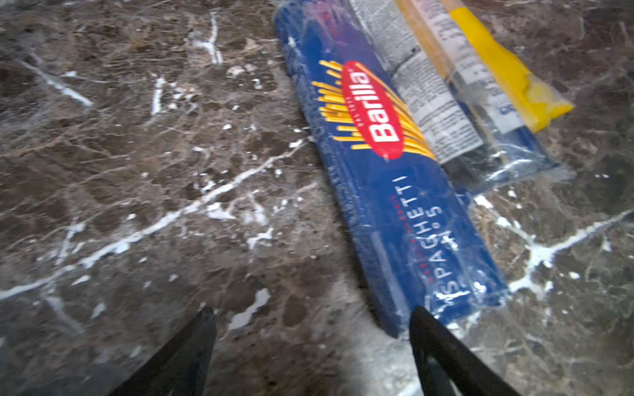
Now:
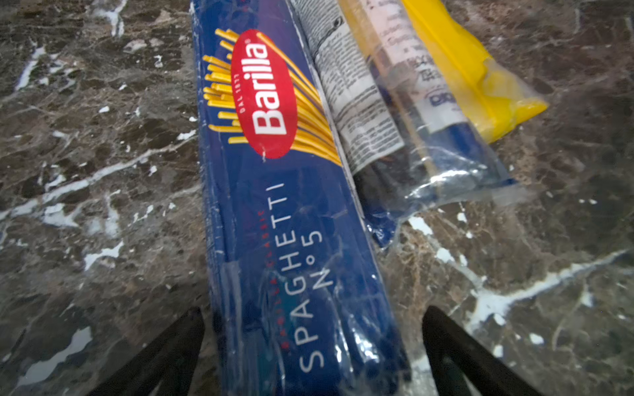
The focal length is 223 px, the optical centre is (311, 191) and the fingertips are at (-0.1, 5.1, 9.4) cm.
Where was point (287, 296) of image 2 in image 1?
[425, 249]
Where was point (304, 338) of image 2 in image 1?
[442, 274]
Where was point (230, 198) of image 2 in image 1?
[362, 188]
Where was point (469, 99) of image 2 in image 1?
[518, 105]
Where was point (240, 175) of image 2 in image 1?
[369, 172]
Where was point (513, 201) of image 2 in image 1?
[559, 179]
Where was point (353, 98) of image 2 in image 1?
[435, 109]
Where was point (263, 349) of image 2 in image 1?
[413, 284]
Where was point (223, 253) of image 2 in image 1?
[370, 226]
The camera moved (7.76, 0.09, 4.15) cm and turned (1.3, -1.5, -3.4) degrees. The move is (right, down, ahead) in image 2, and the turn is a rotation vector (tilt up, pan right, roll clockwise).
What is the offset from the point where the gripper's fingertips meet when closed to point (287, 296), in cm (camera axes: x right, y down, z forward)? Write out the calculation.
Match in image 1: (425, 249)
Lens distortion: small
With the camera's turn undone = (425, 249) rotated by (-1.3, 1.5, 3.4) degrees = (429, 262)
Shift in x = 429 - 287 = 142 px
Pixels from centre = 429 - 311 = 118 px
Depth = (focal length * move right - pixels from centre * move ahead) / shift = (223 * 7.76 - 118 * 4.15) / 142 = (1730.48 - 489.7) / 142 = 1240.78 / 142 = 8.7 cm
Right of the camera ≈ -0.9 cm
Down from the camera ≈ 3.9 cm
From the fingertips = (right, down, depth) - fingertips = (-0.9, 3.9, 8.7) - (-0.1, 5.1, 9.4) = (-0.8, -1.2, -0.7) cm
If I closed now, would that point be between the fingertips? maybe
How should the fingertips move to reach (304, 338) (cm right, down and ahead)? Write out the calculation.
Match in image 1: (442, 274)
Lens distortion: small
With the camera's turn undone = (442, 274) rotated by (-1.3, 1.5, 3.4) degrees = (446, 289)
Shift in x = 446 - 304 = 142 px
Pixels from centre = 446 - 311 = 135 px
Depth = (focal length * move right - pixels from centre * move ahead) / shift = (223 * 7.76 - 135 * 4.15) / 142 = (1730.48 - 560.25) / 142 = 1170.23 / 142 = 8.2 cm
Right of the camera ≈ -0.2 cm
Down from the camera ≈ 5.1 cm
From the fingertips = (right, down, depth) - fingertips = (-0.2, 5.1, 8.2) - (-0.1, 5.1, 9.4) = (-0.1, 0.0, -1.2) cm
If I closed now, would that point be between the fingertips? yes
